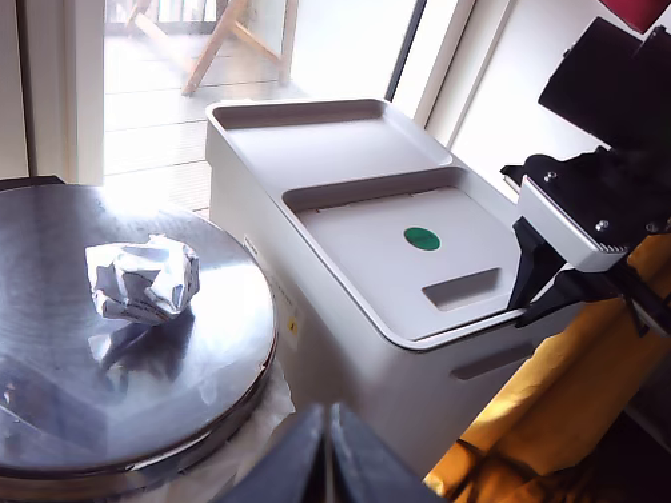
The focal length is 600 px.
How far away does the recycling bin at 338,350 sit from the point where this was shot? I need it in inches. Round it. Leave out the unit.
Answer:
20
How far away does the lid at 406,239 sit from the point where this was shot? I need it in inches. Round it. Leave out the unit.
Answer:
23
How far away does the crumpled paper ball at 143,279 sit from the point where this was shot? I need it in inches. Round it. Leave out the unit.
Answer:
16
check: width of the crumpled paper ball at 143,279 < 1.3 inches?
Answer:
no
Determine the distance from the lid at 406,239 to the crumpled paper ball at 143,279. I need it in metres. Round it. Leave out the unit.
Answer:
0.27
